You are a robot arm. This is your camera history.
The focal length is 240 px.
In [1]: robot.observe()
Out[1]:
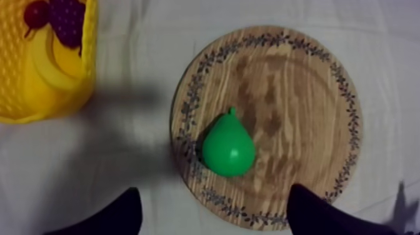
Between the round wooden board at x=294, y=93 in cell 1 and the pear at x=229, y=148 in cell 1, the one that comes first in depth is the pear.
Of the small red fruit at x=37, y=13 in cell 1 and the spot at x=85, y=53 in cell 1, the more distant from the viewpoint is the small red fruit at x=37, y=13 in cell 1.
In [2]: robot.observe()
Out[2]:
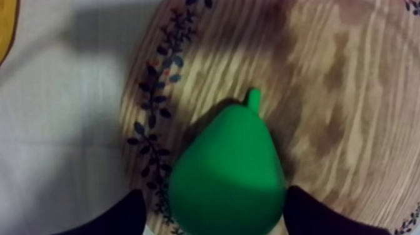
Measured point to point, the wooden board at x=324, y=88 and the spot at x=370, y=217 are 16.1 cm apart.
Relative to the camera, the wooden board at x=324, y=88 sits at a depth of 16.8 cm.
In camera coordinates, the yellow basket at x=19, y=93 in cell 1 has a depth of 30.7 cm.
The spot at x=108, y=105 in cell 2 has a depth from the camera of 17.2 cm.
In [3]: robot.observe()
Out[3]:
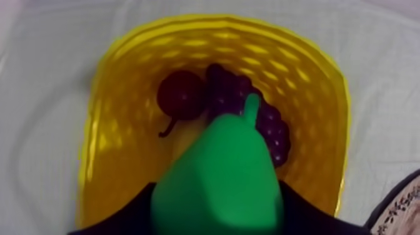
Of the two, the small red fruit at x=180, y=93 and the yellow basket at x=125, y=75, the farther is the small red fruit.
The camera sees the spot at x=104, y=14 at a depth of 30.5 cm.
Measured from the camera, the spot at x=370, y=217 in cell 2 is 20.3 cm away.
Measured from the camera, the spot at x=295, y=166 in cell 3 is 22.1 cm away.
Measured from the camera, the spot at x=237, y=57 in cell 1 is 37.8 cm away.
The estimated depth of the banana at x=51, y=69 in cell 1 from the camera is 31.6 cm.
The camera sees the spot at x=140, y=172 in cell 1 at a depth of 35.4 cm.
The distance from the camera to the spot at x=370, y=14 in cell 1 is 42.5 cm.
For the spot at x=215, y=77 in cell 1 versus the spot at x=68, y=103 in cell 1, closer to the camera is the spot at x=68, y=103 in cell 1.
